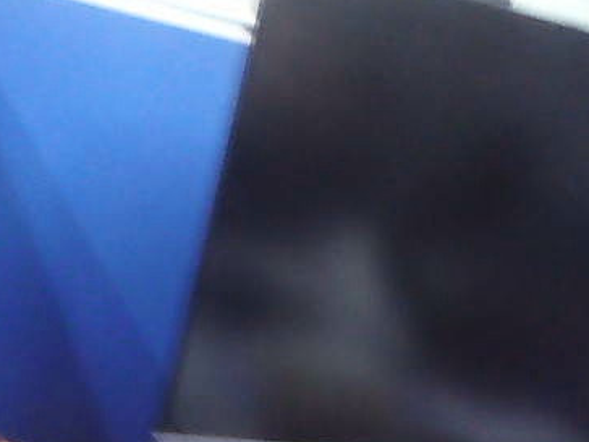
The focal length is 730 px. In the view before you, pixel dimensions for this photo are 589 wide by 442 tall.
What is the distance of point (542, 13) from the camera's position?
0.494 metres

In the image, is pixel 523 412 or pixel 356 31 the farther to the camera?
pixel 523 412

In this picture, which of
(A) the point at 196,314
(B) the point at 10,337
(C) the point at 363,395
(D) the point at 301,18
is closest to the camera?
(D) the point at 301,18

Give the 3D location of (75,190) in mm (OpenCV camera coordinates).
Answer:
(-182, -26, 601)

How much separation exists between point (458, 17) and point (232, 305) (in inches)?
9.47

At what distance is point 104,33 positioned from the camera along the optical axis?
1.894ft

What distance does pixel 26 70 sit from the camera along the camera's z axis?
57.0 cm

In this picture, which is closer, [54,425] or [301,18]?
[301,18]

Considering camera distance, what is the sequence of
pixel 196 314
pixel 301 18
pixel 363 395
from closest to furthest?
pixel 301 18
pixel 196 314
pixel 363 395

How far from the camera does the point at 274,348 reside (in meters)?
0.516

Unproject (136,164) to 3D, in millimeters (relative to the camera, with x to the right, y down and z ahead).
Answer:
(-133, -48, 609)

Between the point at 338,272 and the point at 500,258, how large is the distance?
120 mm

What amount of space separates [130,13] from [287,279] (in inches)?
9.99

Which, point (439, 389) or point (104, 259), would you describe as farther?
point (104, 259)

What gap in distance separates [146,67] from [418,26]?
0.233 metres

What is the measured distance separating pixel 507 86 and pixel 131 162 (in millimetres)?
302

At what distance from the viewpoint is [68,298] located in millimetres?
623

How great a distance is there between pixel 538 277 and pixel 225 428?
0.822 feet

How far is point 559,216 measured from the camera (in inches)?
21.11

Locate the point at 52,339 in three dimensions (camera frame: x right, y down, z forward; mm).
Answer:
(-209, 102, 629)

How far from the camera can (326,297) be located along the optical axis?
51.2 cm

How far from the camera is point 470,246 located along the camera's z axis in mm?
527

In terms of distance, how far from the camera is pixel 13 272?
60.6cm
